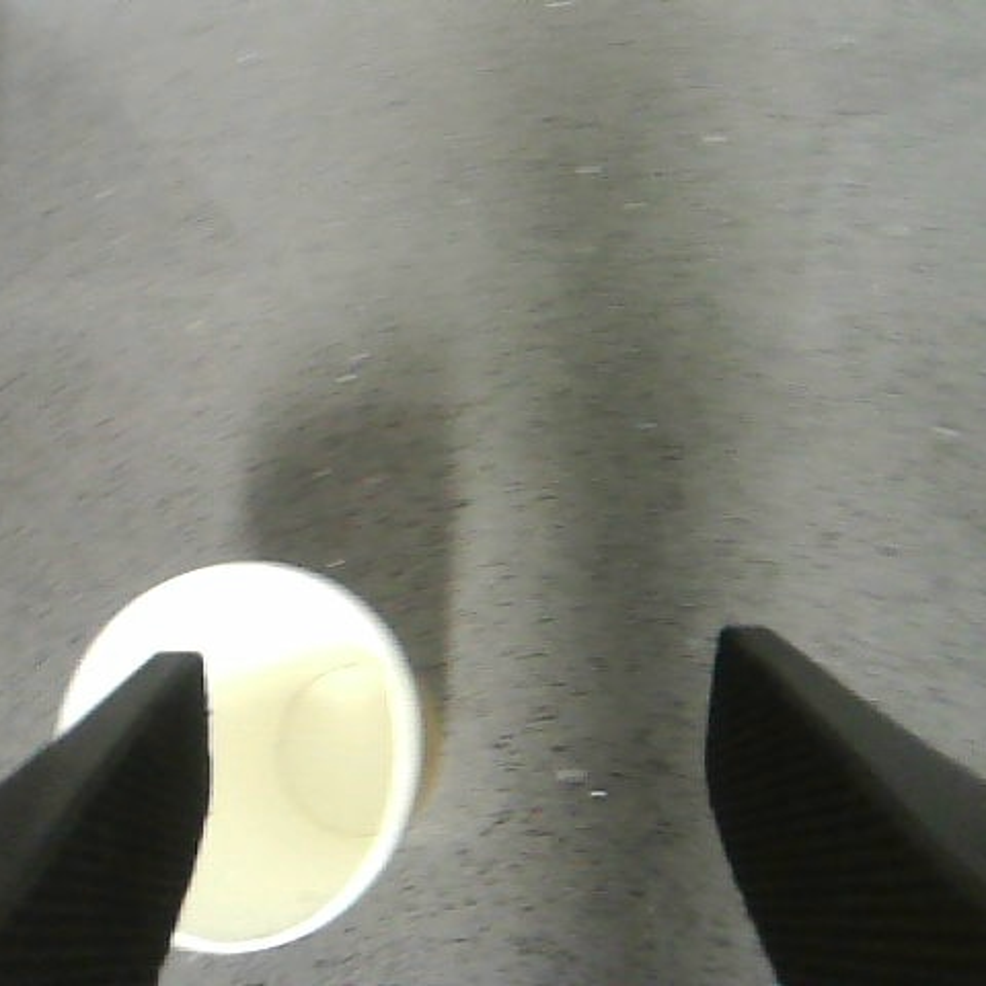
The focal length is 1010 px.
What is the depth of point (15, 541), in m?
0.41
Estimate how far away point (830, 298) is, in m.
0.39
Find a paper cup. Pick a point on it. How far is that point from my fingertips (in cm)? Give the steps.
Where the fingertips would meet: pixel (455, 705), depth ≈ 12.0 cm
Paper cup: pixel (315, 728), depth ≈ 36.8 cm
Forward = object depth - fingertip depth = 36.8 - 12.0 = 24.8 cm
Right of the fingertips ≈ -5.0 cm
Down from the fingertips ≈ 7.0 cm
Straight-line distance = √(forward² + right² + down²) = √(24.8² + (-5.0)² + 7.0²) = 26.2 cm
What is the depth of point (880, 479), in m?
0.37
